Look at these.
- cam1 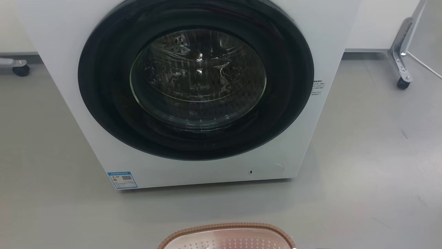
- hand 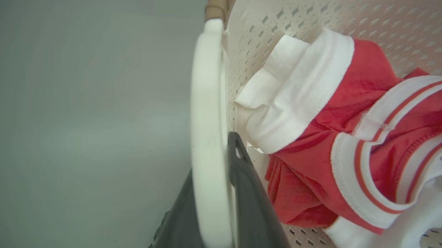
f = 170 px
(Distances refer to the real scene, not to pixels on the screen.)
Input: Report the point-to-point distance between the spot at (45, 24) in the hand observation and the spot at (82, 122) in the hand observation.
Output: 0.230 meters
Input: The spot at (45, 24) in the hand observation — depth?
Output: 0.339 meters
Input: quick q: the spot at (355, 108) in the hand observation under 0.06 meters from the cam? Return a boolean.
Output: false
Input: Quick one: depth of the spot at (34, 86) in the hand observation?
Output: 0.340 meters
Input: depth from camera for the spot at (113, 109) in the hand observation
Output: 0.355 meters
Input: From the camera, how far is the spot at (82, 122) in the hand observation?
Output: 0.350 meters
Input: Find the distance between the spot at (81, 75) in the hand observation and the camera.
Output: 0.350 meters
